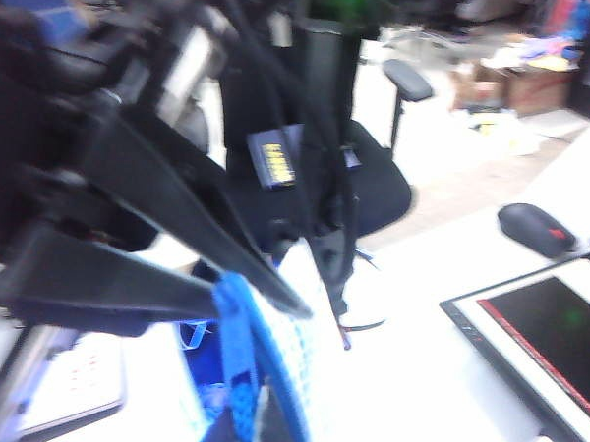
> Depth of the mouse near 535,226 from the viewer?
24 inches
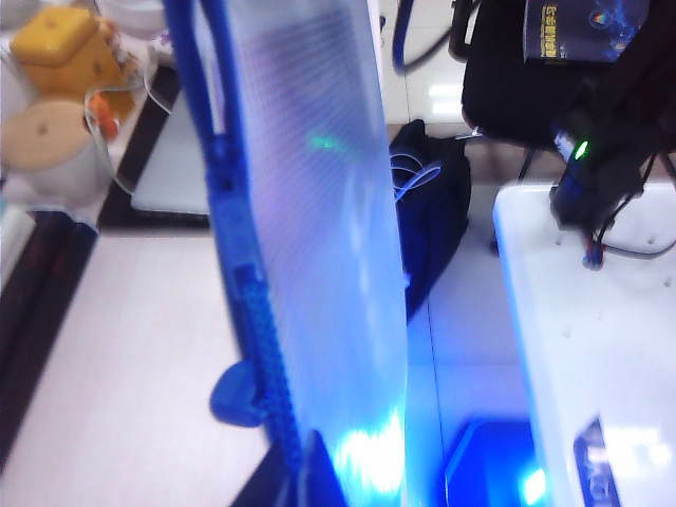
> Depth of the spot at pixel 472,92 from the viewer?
41 inches
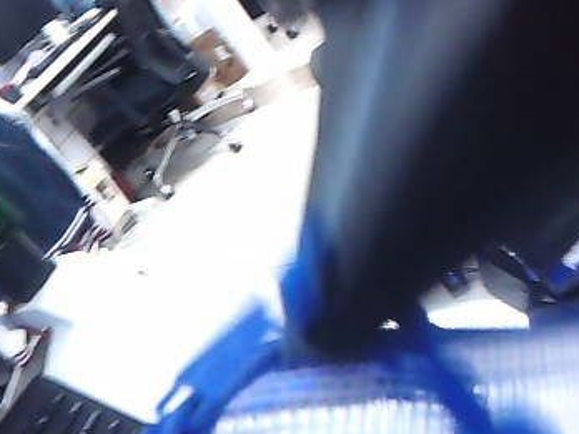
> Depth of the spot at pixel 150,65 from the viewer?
133 inches
